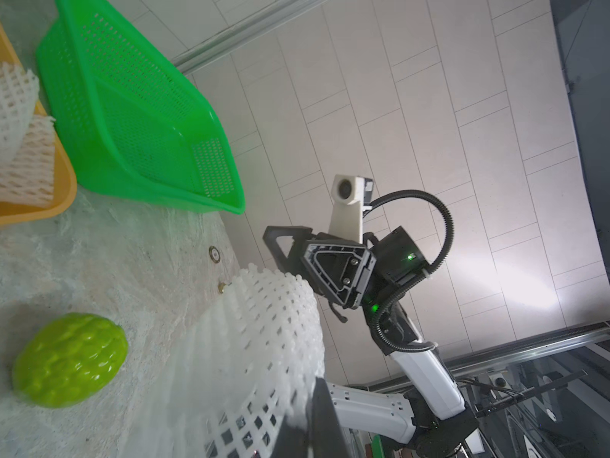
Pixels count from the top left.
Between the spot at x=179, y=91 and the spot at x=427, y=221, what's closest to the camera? The spot at x=179, y=91.
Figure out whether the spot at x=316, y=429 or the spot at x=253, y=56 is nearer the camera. The spot at x=316, y=429.
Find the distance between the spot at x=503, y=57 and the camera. 60.8 centimetres.
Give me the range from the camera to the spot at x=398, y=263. 35.1 centimetres.
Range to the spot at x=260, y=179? 73.0 centimetres.
